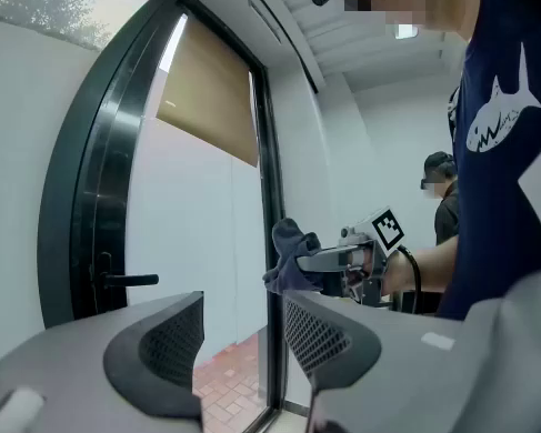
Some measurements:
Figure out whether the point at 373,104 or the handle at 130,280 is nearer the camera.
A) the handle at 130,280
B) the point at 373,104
A) the handle at 130,280

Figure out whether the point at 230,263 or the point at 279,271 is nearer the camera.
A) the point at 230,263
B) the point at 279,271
B) the point at 279,271

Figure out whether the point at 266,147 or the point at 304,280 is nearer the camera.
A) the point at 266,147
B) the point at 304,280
B) the point at 304,280

